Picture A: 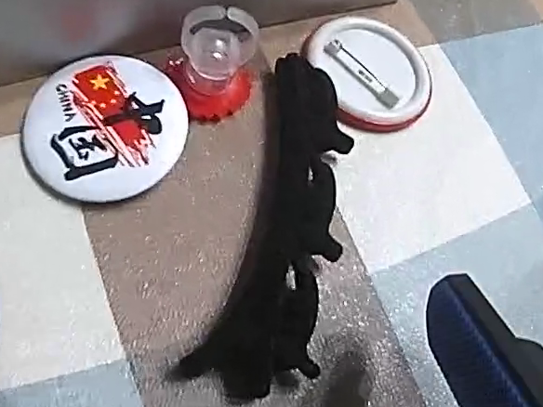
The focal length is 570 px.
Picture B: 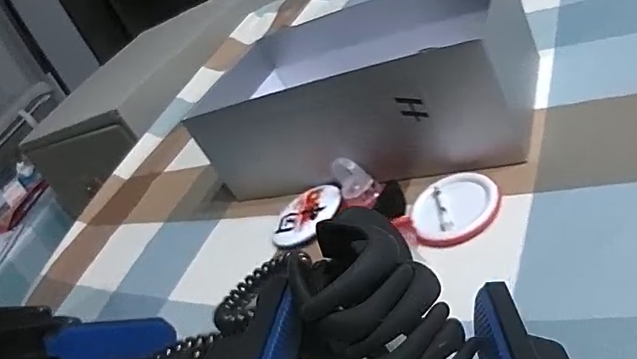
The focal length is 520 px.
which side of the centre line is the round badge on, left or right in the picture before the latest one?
Left.

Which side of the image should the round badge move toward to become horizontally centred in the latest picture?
Left.

